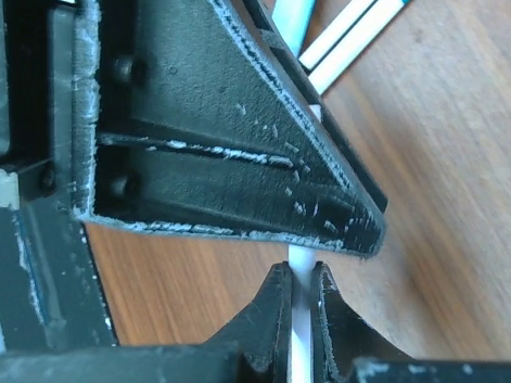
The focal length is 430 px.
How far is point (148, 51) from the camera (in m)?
0.101
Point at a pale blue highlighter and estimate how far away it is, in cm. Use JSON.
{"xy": [295, 4], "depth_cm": 26.0}
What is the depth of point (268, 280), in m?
0.128
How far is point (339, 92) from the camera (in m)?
0.264
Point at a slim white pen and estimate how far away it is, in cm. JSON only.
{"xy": [299, 335], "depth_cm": 13.7}
